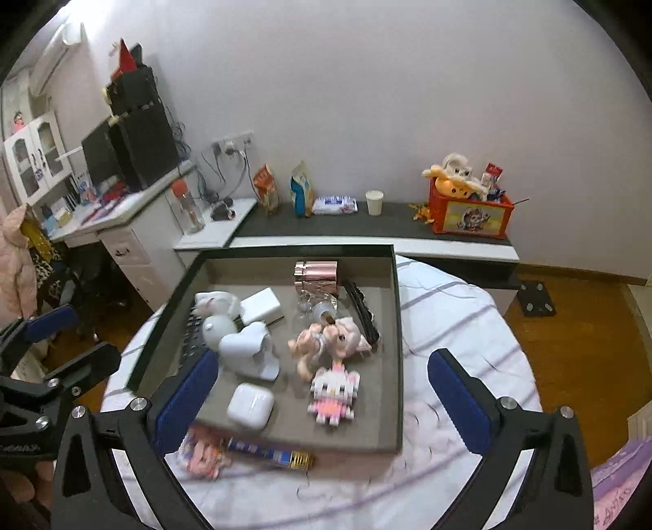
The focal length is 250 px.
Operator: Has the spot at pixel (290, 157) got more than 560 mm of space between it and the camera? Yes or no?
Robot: yes
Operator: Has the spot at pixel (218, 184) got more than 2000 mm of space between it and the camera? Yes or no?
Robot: no
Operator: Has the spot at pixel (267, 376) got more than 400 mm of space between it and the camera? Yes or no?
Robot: no
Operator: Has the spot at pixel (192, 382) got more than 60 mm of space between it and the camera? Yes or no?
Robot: yes
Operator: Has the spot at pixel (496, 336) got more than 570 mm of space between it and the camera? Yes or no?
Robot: no
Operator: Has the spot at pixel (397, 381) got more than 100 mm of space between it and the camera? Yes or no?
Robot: yes
